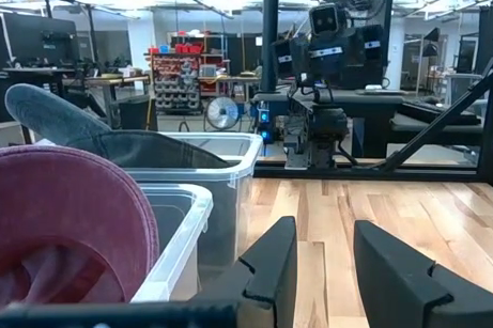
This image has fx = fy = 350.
Prompt: What is the forward (approach-axis) distance from the jaw tips to the maroon hat @ column 50, row 223? I need it in inches. Roughly is fine. Just the number.
Response: 4

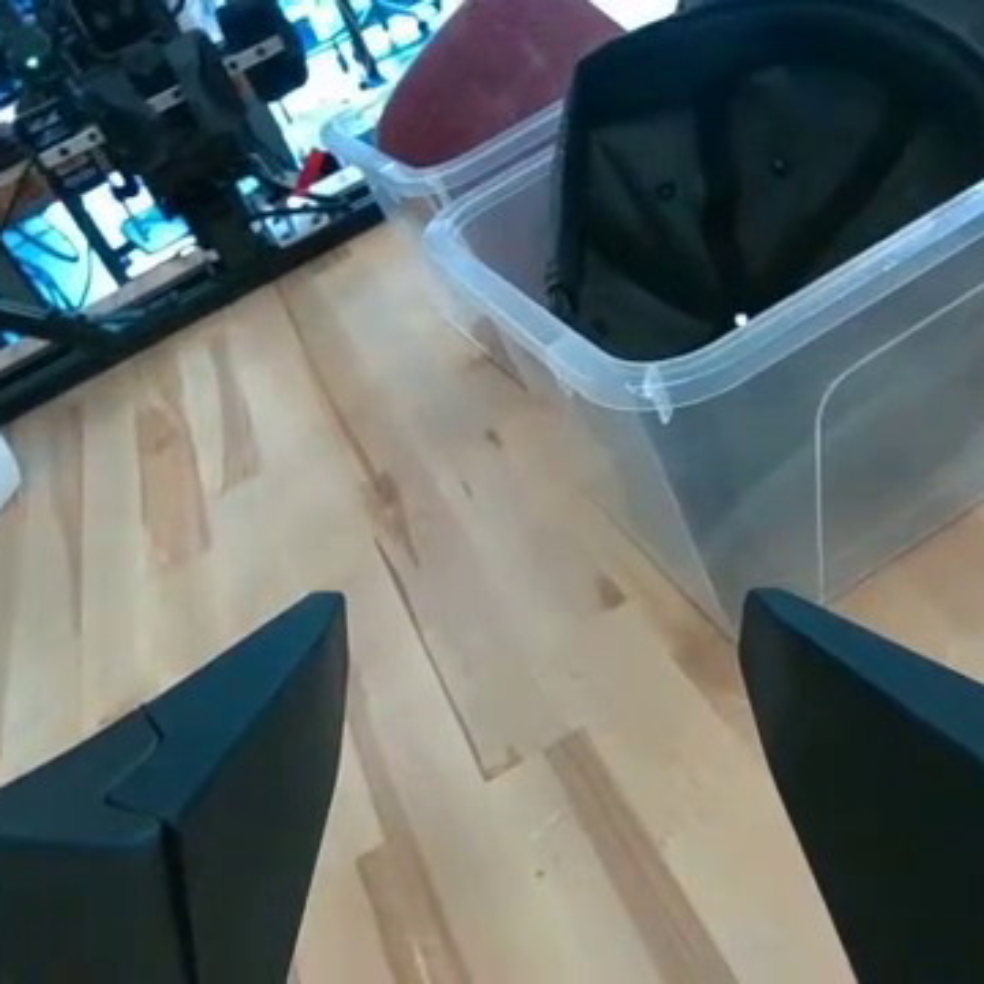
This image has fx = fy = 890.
Prompt: What is the forward (approach-axis) distance from the jaw tips to the dark hat @ column 785, row 135? I need it in inches. Roughly is fine. Just the number.
Response: 12

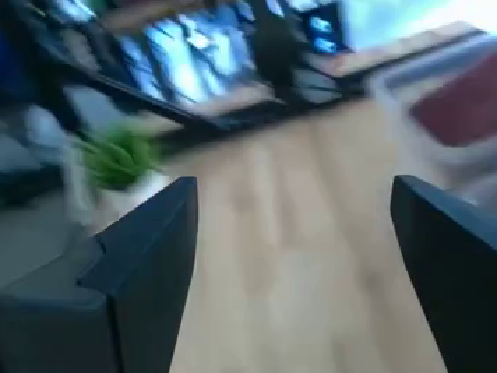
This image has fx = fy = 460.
Prompt: What is the forward (approach-axis) distance from the jaw tips to the maroon hat @ column 487, row 97? I need it in inches. Roughly is fine. Just the number.
Response: 12

